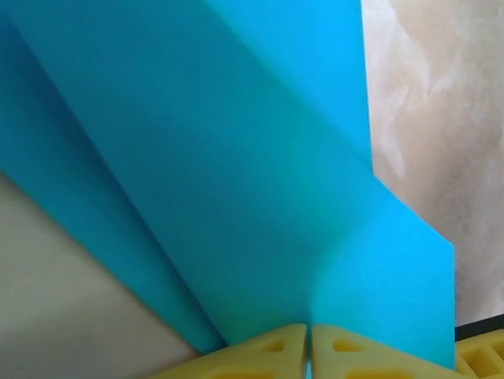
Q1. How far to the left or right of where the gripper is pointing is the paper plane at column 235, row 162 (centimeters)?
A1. 1.2 cm left

